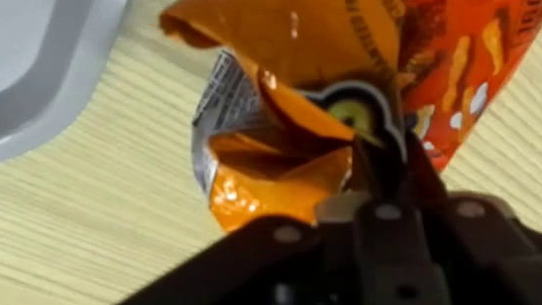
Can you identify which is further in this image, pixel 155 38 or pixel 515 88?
pixel 515 88

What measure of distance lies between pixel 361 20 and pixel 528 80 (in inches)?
7.46

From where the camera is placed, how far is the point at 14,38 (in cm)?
24.9

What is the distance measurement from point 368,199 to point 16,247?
24.9cm

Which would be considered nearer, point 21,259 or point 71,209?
point 71,209

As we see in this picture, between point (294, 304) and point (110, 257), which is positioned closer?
point (294, 304)

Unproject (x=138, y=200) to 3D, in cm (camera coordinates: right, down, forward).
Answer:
(-6.0, 2.1, 32.9)

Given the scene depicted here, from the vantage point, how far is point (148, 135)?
0.981ft

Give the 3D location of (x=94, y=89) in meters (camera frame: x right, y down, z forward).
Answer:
(-0.068, -0.024, 0.276)

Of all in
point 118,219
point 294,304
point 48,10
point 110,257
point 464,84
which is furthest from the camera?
point 110,257

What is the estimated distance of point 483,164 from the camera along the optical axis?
1.143 feet

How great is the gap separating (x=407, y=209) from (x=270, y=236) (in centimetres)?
2.4

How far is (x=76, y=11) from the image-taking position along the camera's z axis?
235 mm

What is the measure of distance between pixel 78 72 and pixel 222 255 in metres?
0.15

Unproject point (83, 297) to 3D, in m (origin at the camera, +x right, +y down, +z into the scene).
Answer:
(-0.098, 0.075, 0.381)

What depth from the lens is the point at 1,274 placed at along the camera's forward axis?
355mm

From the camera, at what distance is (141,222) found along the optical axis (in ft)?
1.12

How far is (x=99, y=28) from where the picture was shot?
0.766ft

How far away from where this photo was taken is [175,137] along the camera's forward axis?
0.993ft

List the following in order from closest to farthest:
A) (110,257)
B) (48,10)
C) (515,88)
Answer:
(48,10)
(515,88)
(110,257)

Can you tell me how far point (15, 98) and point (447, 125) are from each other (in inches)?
6.50

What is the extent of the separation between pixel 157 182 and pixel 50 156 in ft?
0.16

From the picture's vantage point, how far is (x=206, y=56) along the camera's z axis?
27.2 cm
